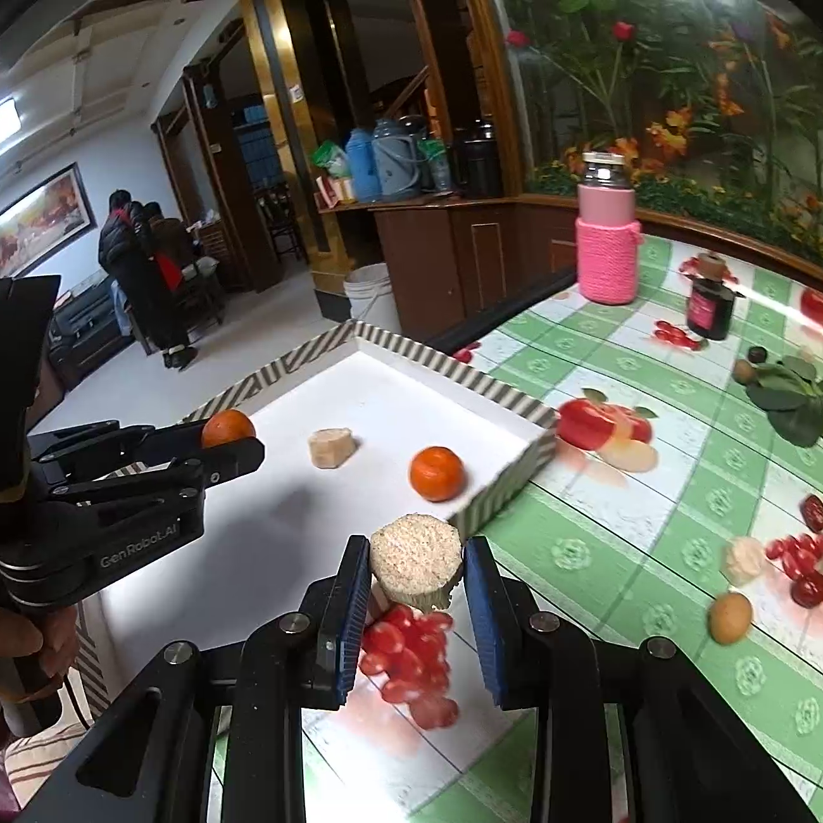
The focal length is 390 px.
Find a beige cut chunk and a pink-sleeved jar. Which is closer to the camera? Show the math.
Beige cut chunk: pixel (415, 560), depth ≈ 11.1 cm
Pink-sleeved jar: pixel (606, 247), depth ≈ 35.7 cm
Comparison: 11.1 < 35.7
Closer: beige cut chunk
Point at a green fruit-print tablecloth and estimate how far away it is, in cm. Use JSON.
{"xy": [629, 507], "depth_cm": 21.7}
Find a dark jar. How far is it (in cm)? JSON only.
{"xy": [707, 307], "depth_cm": 31.2}
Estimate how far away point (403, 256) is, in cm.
150.4
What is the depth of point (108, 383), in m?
2.685
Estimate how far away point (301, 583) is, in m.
0.211
